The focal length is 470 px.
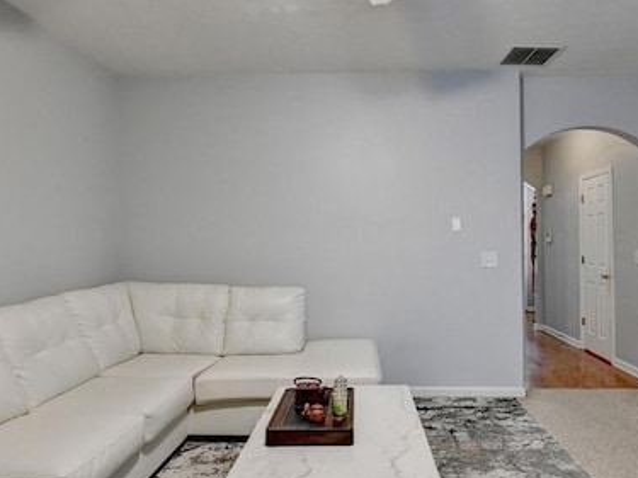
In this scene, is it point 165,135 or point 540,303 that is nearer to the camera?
point 165,135

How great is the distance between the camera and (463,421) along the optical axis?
10.2ft

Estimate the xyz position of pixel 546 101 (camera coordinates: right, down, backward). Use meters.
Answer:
(1.91, -1.14, -3.70)

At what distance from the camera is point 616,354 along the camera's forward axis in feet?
14.0

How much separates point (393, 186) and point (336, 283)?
91 cm

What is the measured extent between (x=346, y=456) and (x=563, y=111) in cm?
334

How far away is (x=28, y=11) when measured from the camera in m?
3.00

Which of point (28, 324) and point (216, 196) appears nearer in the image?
point (28, 324)

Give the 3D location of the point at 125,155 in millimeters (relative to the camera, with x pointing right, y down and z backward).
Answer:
(-1540, -672, -4062)

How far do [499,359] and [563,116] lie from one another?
6.82 ft

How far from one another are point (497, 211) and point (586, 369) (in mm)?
1977

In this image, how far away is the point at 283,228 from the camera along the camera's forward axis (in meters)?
3.86

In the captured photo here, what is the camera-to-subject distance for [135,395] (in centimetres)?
251

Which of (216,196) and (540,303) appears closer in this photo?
(216,196)

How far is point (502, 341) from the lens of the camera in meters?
3.60

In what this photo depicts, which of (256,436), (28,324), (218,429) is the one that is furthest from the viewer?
(218,429)

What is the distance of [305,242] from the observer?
383 cm

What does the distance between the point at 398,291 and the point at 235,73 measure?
7.20 ft

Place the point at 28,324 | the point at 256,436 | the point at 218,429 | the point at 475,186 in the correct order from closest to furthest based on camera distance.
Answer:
1. the point at 256,436
2. the point at 28,324
3. the point at 218,429
4. the point at 475,186

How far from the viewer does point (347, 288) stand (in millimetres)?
3770

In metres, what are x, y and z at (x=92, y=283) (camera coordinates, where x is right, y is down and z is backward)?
(-1.63, 0.33, -3.68)

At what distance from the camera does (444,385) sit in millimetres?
3652

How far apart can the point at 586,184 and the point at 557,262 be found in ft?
4.38
